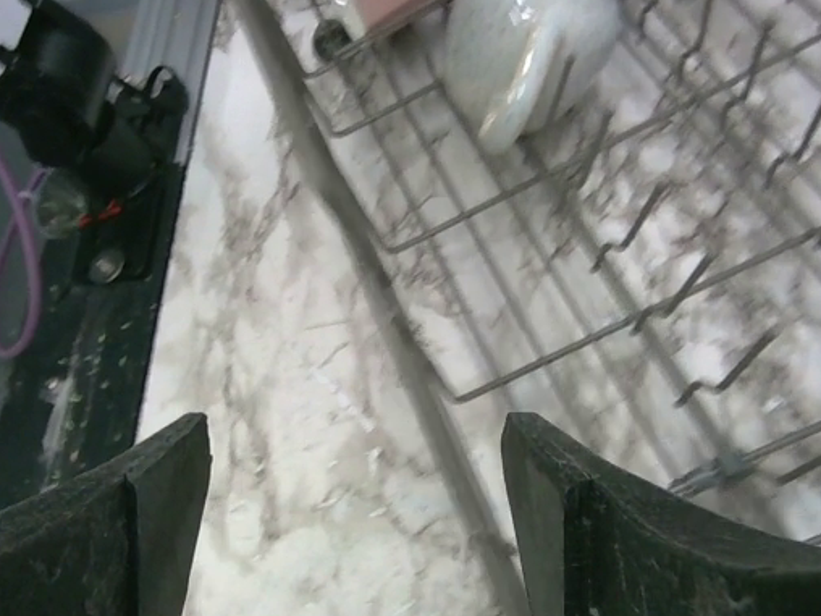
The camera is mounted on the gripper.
If objects were handed over in order from the top of the image to the bottom, which of the white mug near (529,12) or the handle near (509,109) would be handed over last?
the handle

Judged from the camera's view, is the sentence 'the white mug is not on the gripper's left' false or true?
true

